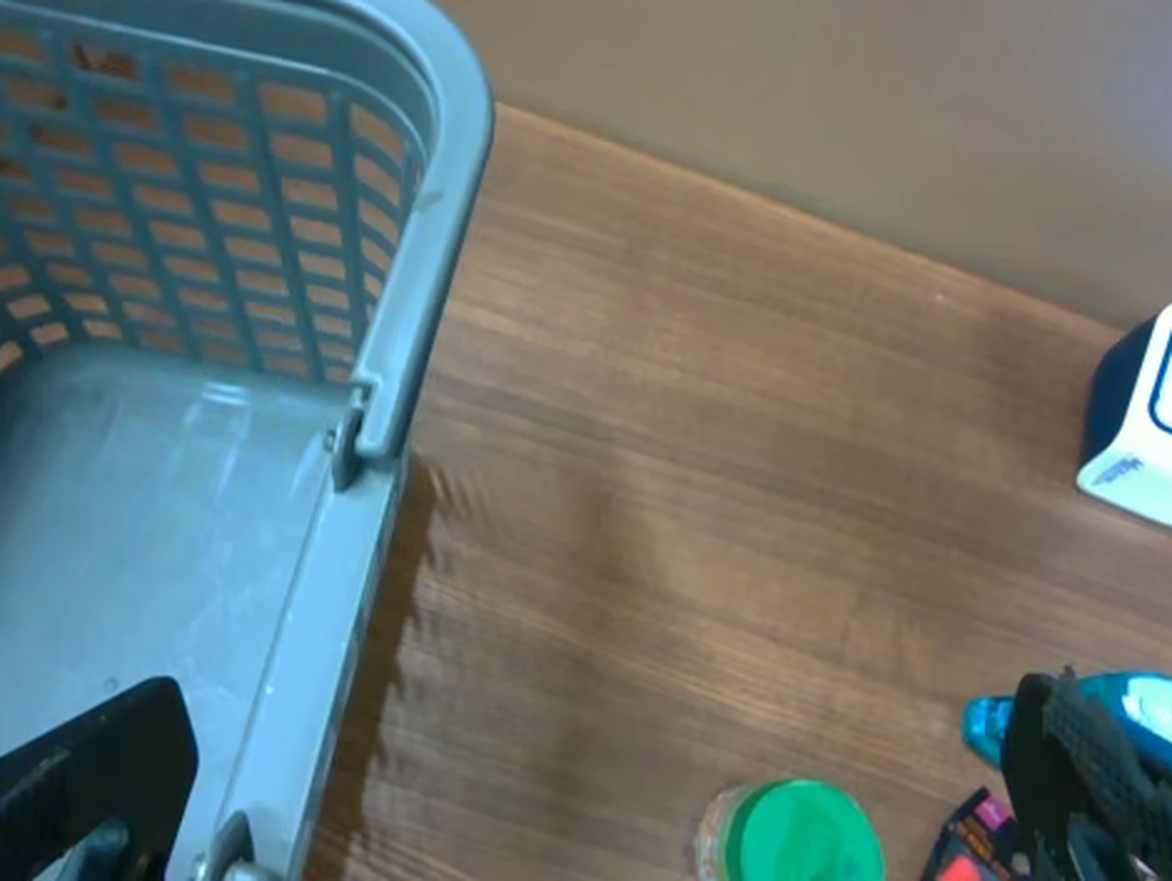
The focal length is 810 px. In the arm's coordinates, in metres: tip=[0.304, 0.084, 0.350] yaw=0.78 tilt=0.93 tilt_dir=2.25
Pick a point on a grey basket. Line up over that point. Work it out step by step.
Grey basket: at (143, 170)
Spot straight below the gripper: (508, 812)
Gap right in the image ≈ -0.172 m
Gap up in the image ≈ 0.236 m
Image right, in the arm's axes = (cos(yaw), sin(yaw)) = (cos(0.78), sin(0.78)) = (0.711, 0.703)
Image up, in the arm's axes = (-sin(yaw), cos(yaw)) = (-0.703, 0.711)
Move = gap right * image right + gap up * image up = -0.172 * (0.711, 0.703) + 0.236 * (-0.703, 0.711) = (-0.288, 0.047) m
Target = tip + move = (0.304, 0.084) + (-0.288, 0.047) = (0.016, 0.131) m
Length of the move = sqrt((-0.288)^2 + 0.047^2) = 0.292 m
Lined up before moving (within 0.02 m)? 0.292 >= 0.02, so no
